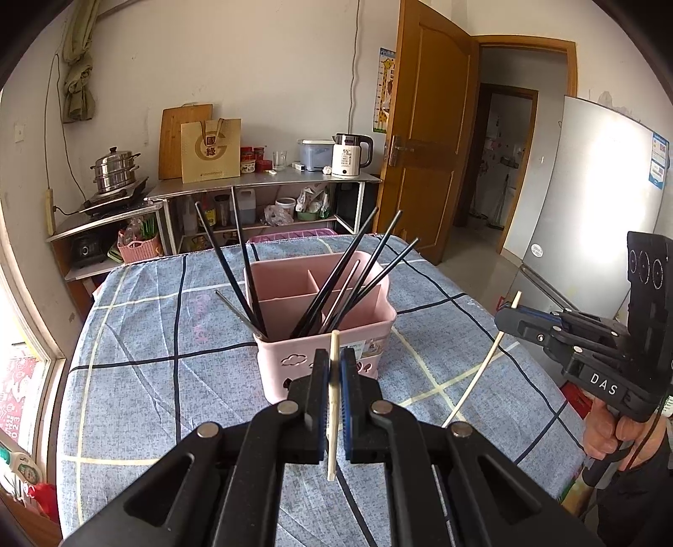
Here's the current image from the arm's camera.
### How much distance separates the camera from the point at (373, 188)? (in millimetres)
Its depth is about 1375 mm.

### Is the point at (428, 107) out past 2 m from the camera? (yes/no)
no

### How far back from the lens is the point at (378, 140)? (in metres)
1.595 m or so.

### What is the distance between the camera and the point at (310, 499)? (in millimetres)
The point at (310, 499) sits about 191 mm away.

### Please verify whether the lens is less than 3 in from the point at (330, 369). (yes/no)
no

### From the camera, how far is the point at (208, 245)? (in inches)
The camera is 58.0 in from the point at (208, 245).

